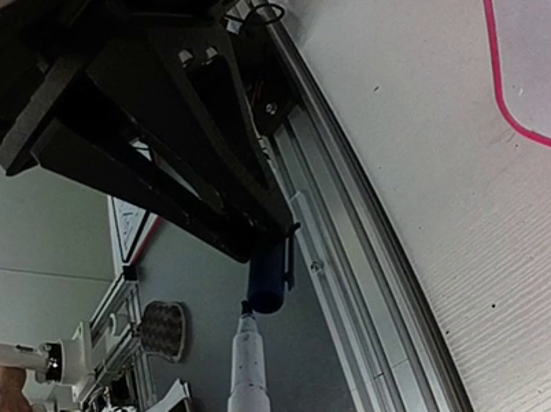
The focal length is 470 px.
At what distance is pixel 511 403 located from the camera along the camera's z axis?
279 millimetres

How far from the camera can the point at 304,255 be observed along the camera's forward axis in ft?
1.54

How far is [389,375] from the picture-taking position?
0.36 m

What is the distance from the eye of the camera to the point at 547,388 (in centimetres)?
26.0

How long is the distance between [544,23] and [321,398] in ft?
1.18

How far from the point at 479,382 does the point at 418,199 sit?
15.7cm

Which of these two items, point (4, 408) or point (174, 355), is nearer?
point (174, 355)

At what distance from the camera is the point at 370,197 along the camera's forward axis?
42.4 centimetres

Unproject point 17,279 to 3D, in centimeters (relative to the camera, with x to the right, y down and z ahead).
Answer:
(-107.8, 30.0, 175.2)

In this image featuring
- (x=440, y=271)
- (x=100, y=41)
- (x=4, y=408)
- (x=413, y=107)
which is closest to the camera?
(x=100, y=41)

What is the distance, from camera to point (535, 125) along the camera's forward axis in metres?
0.26

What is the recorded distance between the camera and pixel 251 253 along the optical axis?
0.15m

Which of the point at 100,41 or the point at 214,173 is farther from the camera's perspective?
the point at 214,173

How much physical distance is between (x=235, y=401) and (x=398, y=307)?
29.6 cm

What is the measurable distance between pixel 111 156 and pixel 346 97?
1.238 ft

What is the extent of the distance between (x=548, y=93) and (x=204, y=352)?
51.0cm

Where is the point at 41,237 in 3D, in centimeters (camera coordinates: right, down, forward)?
(-89.0, 11.3, 164.7)

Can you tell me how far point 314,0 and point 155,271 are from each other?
1.621 feet

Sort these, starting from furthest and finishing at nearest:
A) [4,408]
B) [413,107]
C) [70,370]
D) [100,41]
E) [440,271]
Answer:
[70,370] > [4,408] > [413,107] > [440,271] > [100,41]

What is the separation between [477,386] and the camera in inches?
11.99

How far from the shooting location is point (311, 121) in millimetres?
502

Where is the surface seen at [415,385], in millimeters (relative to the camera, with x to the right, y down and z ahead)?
(110, 137, 336)
